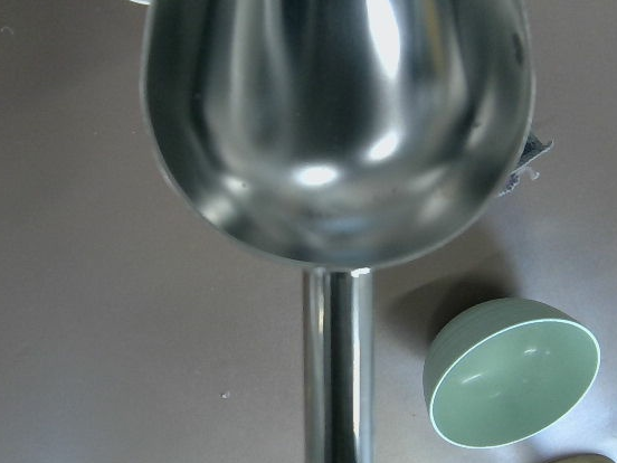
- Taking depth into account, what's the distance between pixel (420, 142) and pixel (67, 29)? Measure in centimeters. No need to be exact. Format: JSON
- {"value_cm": 22}
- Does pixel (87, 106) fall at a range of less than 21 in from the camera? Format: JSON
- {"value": true}
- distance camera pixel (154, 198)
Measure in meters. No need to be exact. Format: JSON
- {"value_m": 0.31}
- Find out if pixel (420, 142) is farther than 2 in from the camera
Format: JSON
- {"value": true}
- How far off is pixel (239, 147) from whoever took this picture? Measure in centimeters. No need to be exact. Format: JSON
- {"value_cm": 12}
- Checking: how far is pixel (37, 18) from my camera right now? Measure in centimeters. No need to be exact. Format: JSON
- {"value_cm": 25}
